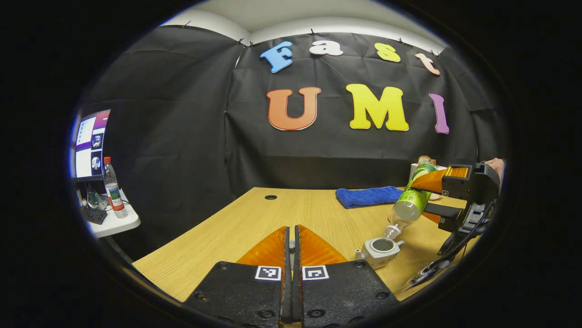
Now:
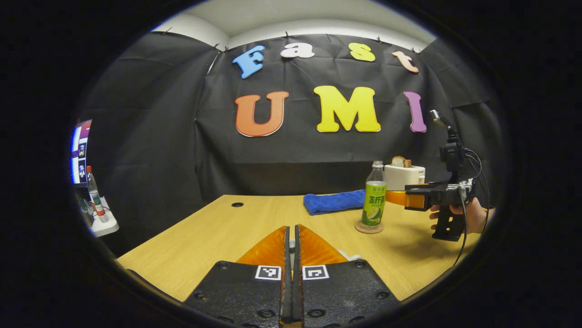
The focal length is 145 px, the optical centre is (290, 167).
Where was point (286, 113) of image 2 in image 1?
[319, 109]
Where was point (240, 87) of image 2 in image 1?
[270, 81]
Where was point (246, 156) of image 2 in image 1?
[279, 150]
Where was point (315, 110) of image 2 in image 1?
[347, 107]
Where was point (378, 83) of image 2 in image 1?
[405, 83]
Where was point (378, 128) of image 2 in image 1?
[406, 128]
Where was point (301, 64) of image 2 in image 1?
[331, 61]
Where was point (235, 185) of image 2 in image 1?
[266, 178]
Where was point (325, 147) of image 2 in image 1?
[358, 144]
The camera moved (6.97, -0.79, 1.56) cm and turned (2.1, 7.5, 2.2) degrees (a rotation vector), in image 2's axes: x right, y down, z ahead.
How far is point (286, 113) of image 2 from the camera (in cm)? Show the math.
Match in image 1: (319, 109)
Lens distortion: too large to triangulate
Estimated depth ≈ 70.8 cm
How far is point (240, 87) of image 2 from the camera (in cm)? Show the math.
Match in image 1: (270, 81)
Lens distortion: too large to triangulate
Estimated depth ≈ 74.7 cm
